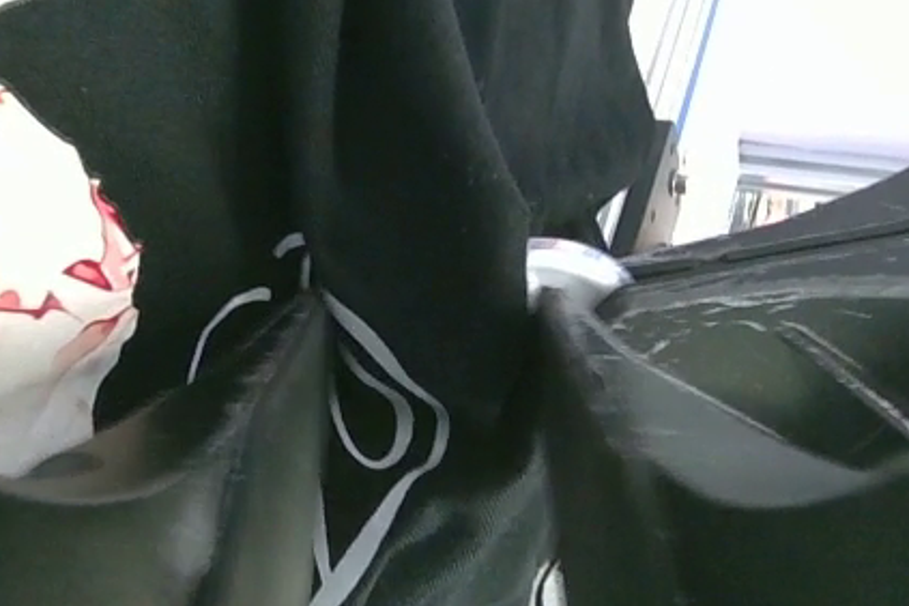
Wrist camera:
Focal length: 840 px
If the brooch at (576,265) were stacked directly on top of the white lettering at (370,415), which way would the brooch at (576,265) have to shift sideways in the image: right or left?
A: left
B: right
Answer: A
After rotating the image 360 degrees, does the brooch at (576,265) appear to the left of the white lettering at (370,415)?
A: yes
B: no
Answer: B
